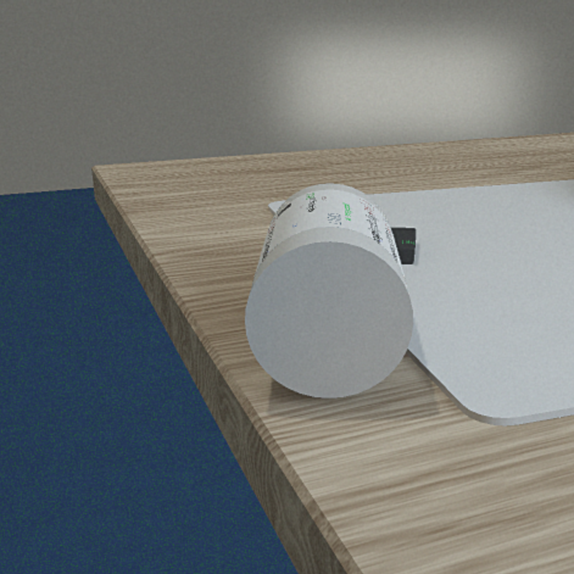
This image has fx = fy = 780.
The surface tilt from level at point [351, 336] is 90°.
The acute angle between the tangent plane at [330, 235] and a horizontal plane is 2°.
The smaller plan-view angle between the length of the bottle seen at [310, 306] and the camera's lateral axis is 87°.
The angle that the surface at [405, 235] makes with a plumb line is 90°.
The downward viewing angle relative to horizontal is 19°.
